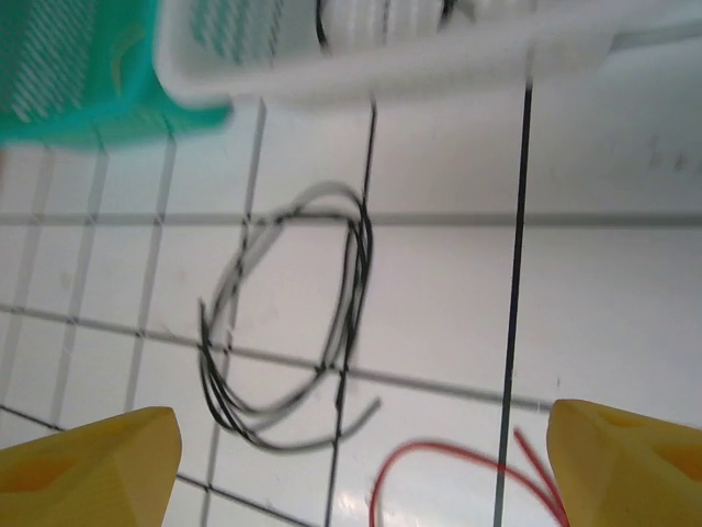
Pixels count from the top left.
<question>how much to move the arm left or right and up or down so it lines up with the white basket @ (223, 48)</question>
<answer>left: 83 millimeters; up: 75 millimeters</answer>
<question>How far does the hand have to reach forward to get level with the white basket @ (223, 48)?</question>
<answer>235 millimeters</answer>
